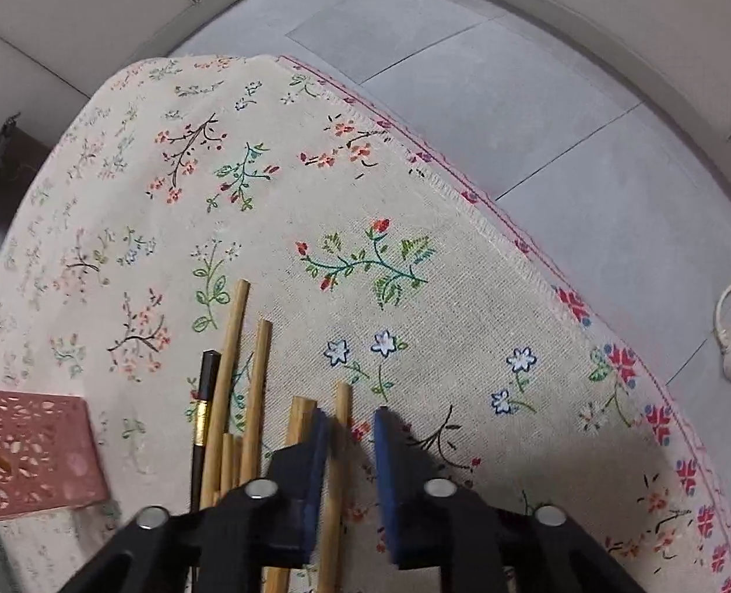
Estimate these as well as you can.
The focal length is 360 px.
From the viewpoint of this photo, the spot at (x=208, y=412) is 5.4 inches away.
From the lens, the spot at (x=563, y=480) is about 3.8 inches away.
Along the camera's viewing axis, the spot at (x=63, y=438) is 5.6 inches out.
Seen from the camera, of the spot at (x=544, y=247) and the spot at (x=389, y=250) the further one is the spot at (x=544, y=247).
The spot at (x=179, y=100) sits 8.1 inches from the camera.
